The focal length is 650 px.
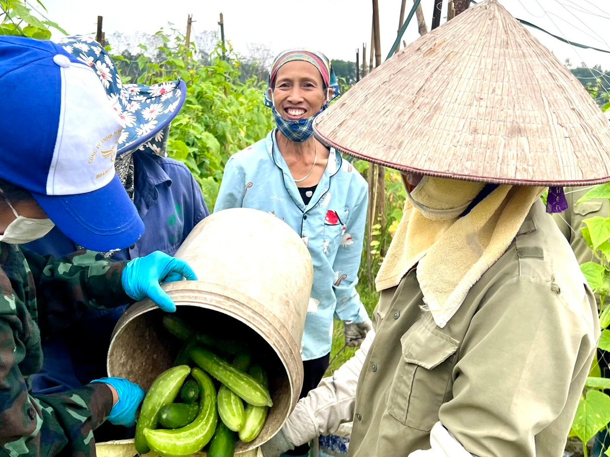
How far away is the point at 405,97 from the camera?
1.66 m

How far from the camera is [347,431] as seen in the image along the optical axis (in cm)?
239

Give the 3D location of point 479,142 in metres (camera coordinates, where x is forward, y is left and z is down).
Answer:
(1.52, -0.40, -0.20)

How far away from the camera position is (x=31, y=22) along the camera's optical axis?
8.63ft

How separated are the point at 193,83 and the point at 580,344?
6.32 metres

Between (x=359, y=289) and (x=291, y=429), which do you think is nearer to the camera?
(x=291, y=429)

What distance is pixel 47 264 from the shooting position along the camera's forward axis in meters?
2.06

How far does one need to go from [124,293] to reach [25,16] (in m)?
1.36

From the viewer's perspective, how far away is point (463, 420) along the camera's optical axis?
1.54 metres

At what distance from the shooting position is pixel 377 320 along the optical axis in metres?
2.03

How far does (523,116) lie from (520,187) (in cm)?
17

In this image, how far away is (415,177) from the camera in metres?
1.76

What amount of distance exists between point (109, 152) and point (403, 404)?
3.27 feet

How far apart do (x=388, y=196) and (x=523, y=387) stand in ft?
24.2

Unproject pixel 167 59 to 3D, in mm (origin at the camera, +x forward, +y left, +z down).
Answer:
(7769, 1649, -2012)

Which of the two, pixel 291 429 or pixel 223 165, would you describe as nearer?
pixel 291 429

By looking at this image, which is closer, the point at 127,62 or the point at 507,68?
the point at 507,68

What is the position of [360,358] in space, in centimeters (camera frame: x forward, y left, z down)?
(236, -20, 47)

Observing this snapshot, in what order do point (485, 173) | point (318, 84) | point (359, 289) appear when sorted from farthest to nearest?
point (359, 289), point (318, 84), point (485, 173)

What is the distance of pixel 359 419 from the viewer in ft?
6.58

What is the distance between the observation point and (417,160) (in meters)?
1.53

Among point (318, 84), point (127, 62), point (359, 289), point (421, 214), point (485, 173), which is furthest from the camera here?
point (127, 62)

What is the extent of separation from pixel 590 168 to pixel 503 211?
0.24 m
